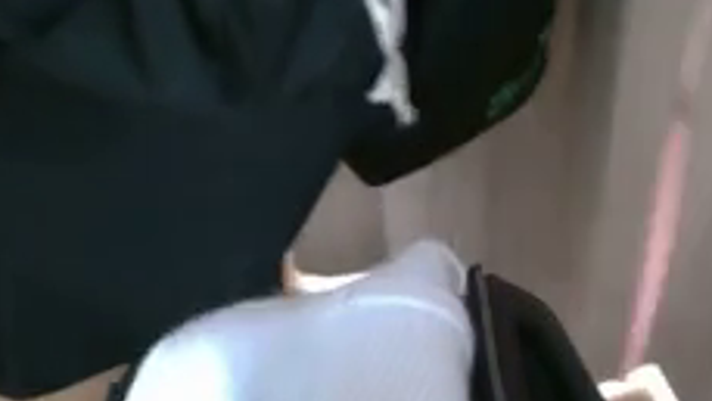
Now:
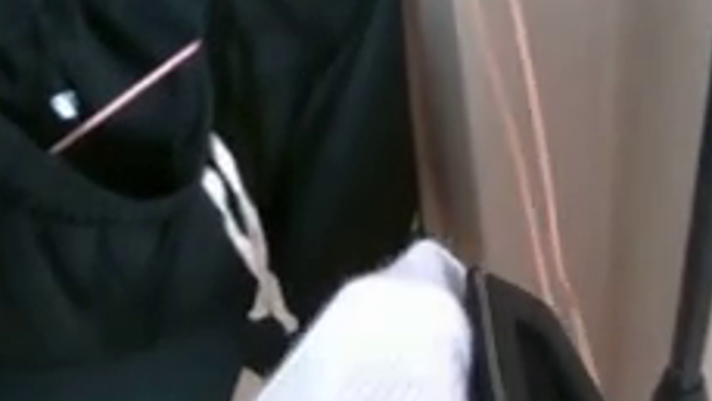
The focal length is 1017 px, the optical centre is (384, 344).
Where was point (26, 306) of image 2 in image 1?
[147, 38]
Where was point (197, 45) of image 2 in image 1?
out of view
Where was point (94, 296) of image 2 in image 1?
[218, 42]
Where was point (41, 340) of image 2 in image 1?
[157, 79]
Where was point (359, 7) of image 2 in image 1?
out of view
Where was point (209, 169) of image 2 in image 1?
out of view
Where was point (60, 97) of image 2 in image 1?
out of view
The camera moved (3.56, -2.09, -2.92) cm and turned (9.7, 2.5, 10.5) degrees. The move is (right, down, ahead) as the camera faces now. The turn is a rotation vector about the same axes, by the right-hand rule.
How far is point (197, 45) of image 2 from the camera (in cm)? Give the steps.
Same point in image 1: out of view, so can't triangulate
Estimated depth ≈ 60.8 cm
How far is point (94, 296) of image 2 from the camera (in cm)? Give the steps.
Same point in image 1: (218, 42)
Lens distortion: small
With the camera's turn undone = (218, 42) rotated by (-9.7, -2.5, -10.5) degrees = (143, 257)
Shift in x = 143 − 94 = 49 px
Pixels from centre = 143 − 384 = -241 px
Depth = (focal length × move right − pixels from centre × move ahead) ÷ shift = (1017 × 3.56 − (-241) × (-2.92)) ÷ 49 = (3620.52 − 703.72) ÷ 49 = 2916.8 ÷ 49 = 59.5 cm
